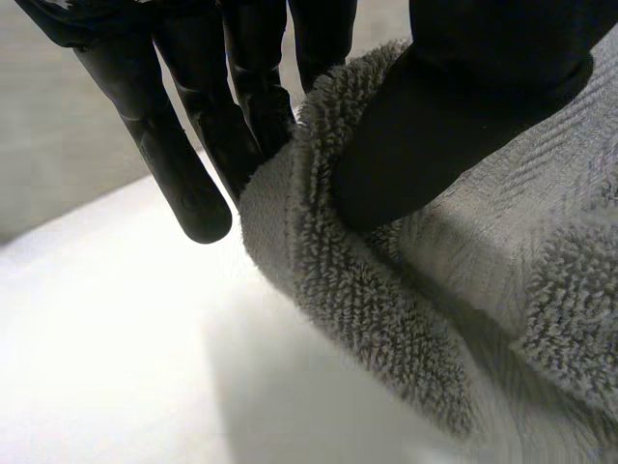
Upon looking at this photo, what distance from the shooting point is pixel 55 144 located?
60.9 centimetres

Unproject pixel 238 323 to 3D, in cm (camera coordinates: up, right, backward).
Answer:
(-7.3, -6.0, -31.4)

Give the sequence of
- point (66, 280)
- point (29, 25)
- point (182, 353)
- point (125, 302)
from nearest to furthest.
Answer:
1. point (182, 353)
2. point (125, 302)
3. point (66, 280)
4. point (29, 25)

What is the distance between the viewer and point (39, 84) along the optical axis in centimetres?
56.9

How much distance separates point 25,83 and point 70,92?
56mm

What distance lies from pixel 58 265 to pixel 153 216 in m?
0.136

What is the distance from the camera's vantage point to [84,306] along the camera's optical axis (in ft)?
1.291

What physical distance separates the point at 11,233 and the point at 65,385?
472mm

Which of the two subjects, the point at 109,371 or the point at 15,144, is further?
the point at 15,144

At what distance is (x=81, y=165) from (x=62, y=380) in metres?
0.441

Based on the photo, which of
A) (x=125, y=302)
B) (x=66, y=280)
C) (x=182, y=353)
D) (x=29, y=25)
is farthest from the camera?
(x=29, y=25)

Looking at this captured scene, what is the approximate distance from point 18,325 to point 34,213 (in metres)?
0.315

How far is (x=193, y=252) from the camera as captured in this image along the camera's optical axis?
41.2cm

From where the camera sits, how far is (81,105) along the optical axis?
59.9 centimetres

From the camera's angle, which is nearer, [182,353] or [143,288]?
[182,353]

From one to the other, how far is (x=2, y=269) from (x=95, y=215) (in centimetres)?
14.4

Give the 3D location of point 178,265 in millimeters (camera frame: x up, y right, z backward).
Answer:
(-32, -139, -401)

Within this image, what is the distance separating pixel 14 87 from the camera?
56.1 centimetres

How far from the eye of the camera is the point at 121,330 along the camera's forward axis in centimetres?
34.4

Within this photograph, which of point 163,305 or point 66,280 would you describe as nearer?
point 163,305

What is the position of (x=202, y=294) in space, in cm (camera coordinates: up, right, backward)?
(-5.5, -10.0, -35.1)

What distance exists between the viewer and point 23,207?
63.1 centimetres

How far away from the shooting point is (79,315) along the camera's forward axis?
383 mm
